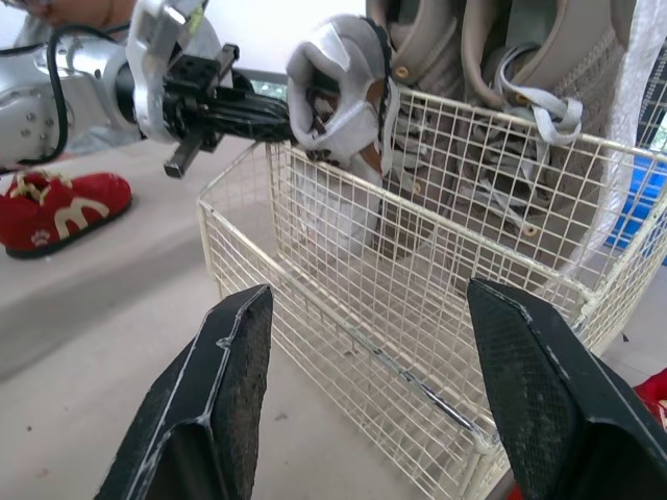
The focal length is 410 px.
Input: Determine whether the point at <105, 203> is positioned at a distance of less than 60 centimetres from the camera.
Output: Yes
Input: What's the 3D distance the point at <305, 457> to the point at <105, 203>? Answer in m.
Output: 0.368
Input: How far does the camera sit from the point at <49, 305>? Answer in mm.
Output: 347
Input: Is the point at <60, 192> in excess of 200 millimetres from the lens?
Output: Yes
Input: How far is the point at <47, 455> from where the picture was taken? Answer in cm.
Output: 23.9
